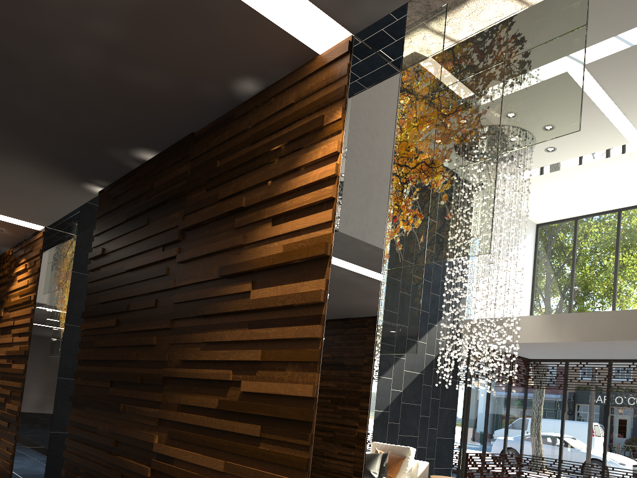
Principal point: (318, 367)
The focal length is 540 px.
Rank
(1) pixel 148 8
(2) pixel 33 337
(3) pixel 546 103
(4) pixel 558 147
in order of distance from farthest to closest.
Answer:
(4) pixel 558 147, (2) pixel 33 337, (3) pixel 546 103, (1) pixel 148 8

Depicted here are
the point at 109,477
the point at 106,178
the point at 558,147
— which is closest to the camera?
the point at 109,477

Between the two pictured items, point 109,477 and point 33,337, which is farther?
point 33,337

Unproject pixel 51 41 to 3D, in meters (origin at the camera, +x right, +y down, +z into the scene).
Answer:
(-1.21, -1.48, 2.43)

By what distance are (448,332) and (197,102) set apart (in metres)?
7.11

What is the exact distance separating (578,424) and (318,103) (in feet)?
34.9

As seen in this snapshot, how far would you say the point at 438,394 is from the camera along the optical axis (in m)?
9.92

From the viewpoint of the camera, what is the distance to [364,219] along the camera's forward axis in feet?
7.39

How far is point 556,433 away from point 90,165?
10578 millimetres

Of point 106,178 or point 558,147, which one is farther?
point 558,147

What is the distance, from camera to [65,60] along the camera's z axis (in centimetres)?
256

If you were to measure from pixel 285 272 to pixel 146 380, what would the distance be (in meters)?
1.34

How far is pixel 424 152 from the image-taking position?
3443 mm

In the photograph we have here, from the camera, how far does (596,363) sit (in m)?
11.0

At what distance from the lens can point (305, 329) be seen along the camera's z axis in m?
2.14

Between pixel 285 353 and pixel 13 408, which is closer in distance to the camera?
pixel 285 353

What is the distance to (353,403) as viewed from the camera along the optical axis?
2.22m

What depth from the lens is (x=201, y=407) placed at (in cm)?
271

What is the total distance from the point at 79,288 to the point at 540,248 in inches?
402

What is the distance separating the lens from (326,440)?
2.12 meters

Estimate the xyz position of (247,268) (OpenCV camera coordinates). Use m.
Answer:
(-0.33, -0.46, 2.50)

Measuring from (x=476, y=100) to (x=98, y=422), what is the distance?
3181mm

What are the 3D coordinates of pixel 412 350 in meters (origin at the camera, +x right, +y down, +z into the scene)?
(0.58, -0.11, 3.32)
